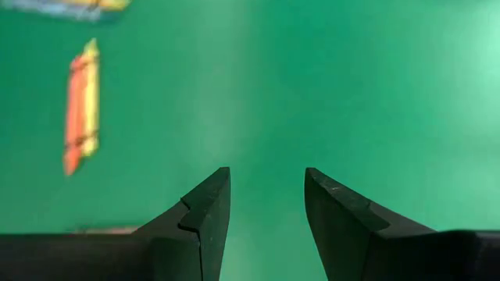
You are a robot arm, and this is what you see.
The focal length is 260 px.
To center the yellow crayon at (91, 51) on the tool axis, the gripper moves 5.5 in to the left and 1.9 in up.
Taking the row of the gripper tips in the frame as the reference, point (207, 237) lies below it.
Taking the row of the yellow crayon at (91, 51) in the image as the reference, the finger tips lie below it.
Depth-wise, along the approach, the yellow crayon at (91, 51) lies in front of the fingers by 4.9 in.
